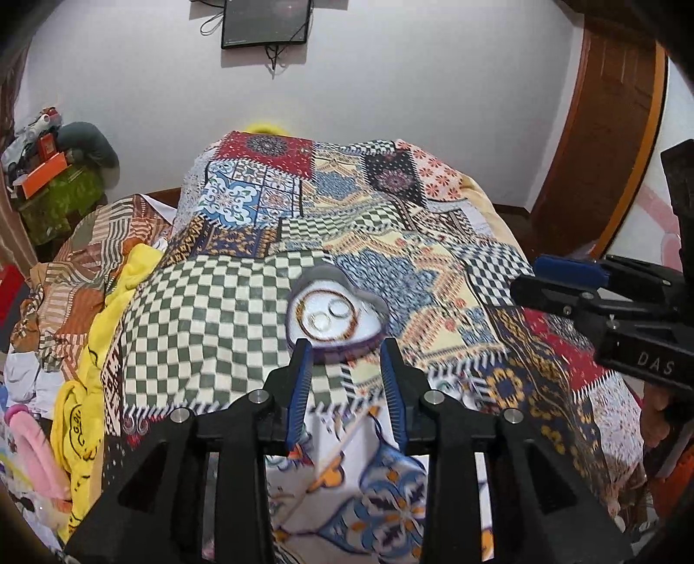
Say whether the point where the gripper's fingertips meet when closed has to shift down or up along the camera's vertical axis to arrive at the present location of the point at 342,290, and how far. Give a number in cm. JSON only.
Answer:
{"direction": "up", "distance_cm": 2.4}

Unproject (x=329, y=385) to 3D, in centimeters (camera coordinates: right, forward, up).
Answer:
(-1.6, 22.5, -9.4)

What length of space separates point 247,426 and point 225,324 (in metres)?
0.204

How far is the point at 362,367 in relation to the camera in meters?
0.240

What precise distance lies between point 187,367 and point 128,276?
0.302 metres

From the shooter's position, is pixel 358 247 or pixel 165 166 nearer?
pixel 358 247

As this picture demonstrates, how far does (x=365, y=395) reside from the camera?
0.701 ft

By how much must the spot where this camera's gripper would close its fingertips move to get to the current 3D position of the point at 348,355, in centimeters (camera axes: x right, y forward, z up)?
(0.1, 11.0, -3.6)

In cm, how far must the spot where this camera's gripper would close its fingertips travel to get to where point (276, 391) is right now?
5.5

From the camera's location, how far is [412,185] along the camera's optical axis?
63.5 cm

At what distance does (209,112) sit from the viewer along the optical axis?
3.314ft

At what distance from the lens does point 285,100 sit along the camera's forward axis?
3.555 ft

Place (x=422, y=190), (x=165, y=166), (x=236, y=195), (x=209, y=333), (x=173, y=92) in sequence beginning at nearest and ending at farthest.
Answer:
(x=209, y=333)
(x=236, y=195)
(x=422, y=190)
(x=173, y=92)
(x=165, y=166)

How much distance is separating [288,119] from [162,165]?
747 millimetres

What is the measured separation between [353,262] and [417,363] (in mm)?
152

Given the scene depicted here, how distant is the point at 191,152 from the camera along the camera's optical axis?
1.128 metres

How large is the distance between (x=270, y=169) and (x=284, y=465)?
0.549 metres

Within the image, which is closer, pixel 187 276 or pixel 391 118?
pixel 187 276

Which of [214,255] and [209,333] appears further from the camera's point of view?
[214,255]

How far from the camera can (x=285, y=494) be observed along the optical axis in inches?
5.59

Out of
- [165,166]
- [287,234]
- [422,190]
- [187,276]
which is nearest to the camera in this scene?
[187,276]

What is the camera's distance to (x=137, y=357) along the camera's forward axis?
20.3cm

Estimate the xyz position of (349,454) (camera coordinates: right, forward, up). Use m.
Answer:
(0.002, 0.169, -0.130)

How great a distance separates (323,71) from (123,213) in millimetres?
1081

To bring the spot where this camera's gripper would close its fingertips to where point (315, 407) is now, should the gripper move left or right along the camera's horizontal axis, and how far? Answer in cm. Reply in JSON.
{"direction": "left", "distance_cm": 2.7}

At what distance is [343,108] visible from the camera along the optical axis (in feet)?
3.866

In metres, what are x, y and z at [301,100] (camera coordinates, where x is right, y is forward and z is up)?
(-0.232, 1.099, 0.896)
